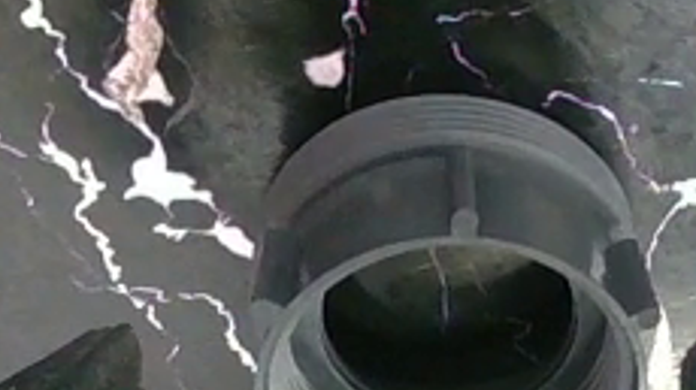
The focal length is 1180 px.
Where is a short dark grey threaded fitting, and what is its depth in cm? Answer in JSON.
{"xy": [443, 170], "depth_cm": 15.3}
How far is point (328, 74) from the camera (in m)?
0.16
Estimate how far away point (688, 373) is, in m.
0.15
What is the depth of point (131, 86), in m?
0.16
